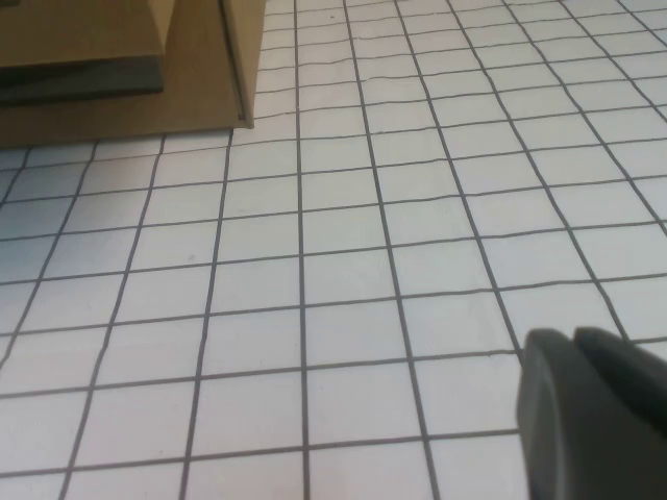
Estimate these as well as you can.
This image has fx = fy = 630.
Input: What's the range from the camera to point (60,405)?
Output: approx. 28.0 cm
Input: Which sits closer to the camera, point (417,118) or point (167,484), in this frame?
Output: point (167,484)
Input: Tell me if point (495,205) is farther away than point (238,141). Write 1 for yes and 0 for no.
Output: 0
